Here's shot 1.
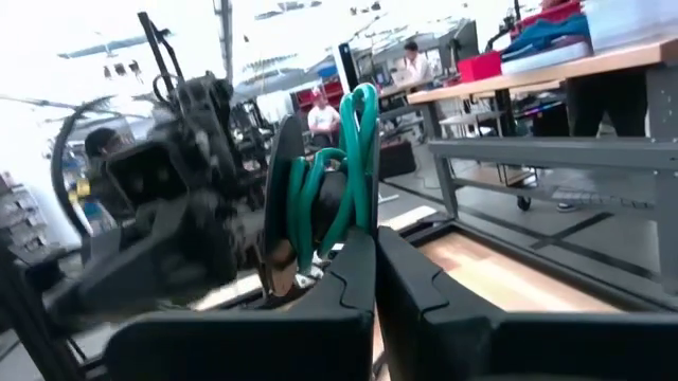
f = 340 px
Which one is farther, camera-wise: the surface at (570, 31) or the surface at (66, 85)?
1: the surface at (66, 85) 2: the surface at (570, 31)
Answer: 1
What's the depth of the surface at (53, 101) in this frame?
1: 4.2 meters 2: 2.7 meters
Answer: 1
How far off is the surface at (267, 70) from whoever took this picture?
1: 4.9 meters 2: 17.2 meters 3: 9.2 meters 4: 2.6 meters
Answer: 1
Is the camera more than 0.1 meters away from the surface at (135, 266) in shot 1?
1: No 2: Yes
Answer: 2
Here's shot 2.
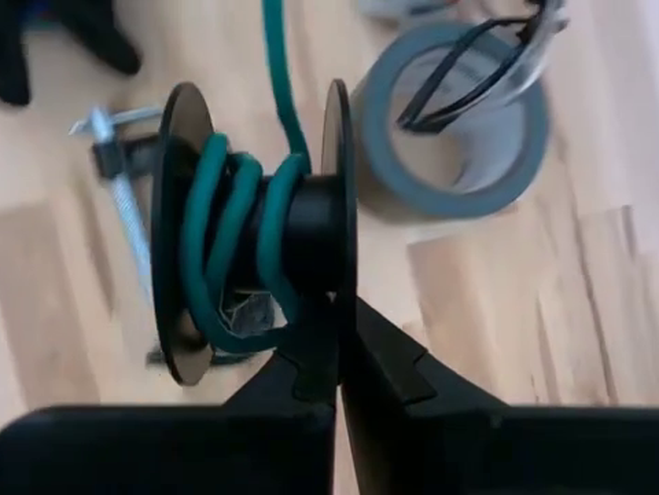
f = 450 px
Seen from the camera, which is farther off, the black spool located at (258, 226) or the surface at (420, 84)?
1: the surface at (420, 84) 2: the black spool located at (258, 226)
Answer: 1
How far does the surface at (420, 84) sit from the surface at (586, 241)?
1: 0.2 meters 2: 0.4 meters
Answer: 1
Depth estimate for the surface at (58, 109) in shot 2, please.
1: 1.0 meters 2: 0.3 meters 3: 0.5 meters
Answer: 2
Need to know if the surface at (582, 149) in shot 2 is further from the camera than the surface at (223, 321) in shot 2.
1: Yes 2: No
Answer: 1
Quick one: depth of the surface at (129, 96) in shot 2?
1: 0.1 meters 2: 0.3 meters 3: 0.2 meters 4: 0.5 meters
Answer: 2
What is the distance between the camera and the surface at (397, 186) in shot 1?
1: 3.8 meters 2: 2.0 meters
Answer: 1
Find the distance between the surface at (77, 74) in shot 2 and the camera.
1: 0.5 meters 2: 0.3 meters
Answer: 2
